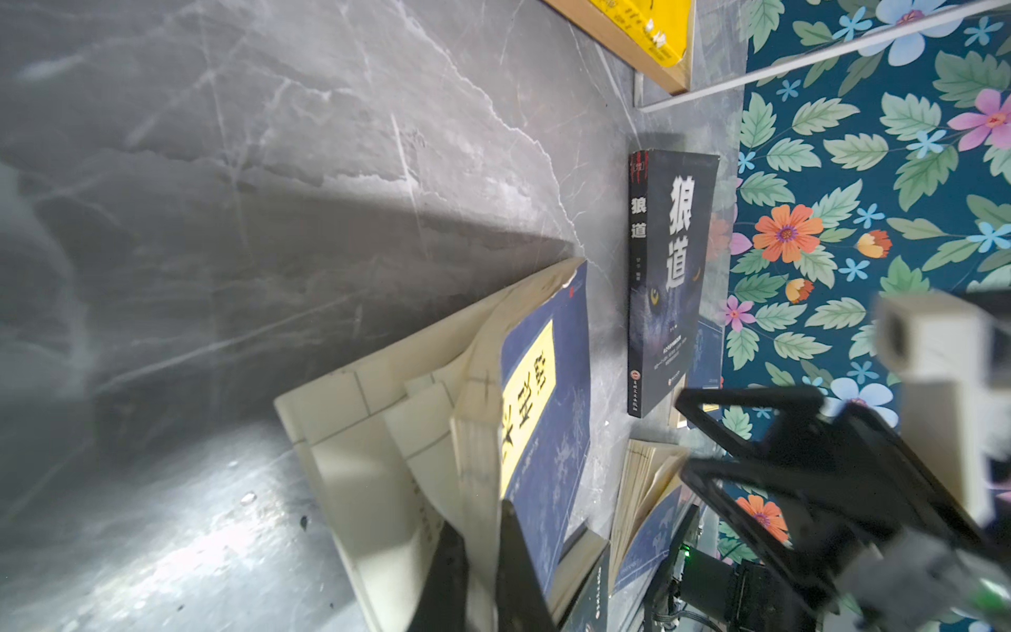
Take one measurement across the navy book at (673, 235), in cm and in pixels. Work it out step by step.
Real span: about 20.8 cm
Endpoints: (672, 388), (674, 151)
Apparent span = sqrt((674 - 672)^2 + (388 - 151)^2) = 237 px
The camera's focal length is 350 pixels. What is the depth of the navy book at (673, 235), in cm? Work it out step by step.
Distance from the camera = focal length * real span / apparent span = 350 * 20.8 / 237 = 30.7 cm
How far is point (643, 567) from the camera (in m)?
0.376
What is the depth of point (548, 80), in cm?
19.3
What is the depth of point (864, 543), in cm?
15.4
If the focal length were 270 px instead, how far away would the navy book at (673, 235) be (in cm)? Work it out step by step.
Distance from the camera = focal length * real span / apparent span = 270 * 20.8 / 237 = 23.7 cm
